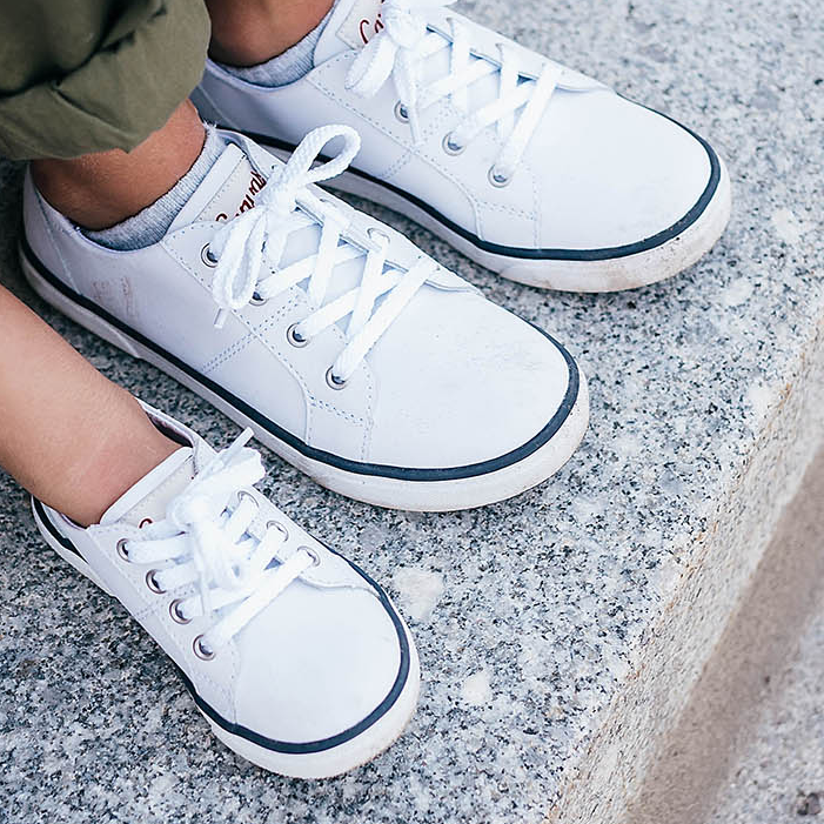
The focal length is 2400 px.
The actual distance between the white rubber sole at pixel (342, 474) and the elastic pant cuff at pixel (94, 86) is close to 20 centimeters.
The actual distance between the white leather sneaker at pixel (323, 335) and the surface at (316, 721) is close to 14 centimeters.
The actual distance between the surface at (73, 806) and the surface at (430, 779) is close to 12 centimeters.
From where the picture was taken, the surface at (73, 806) is about 84 centimeters away.
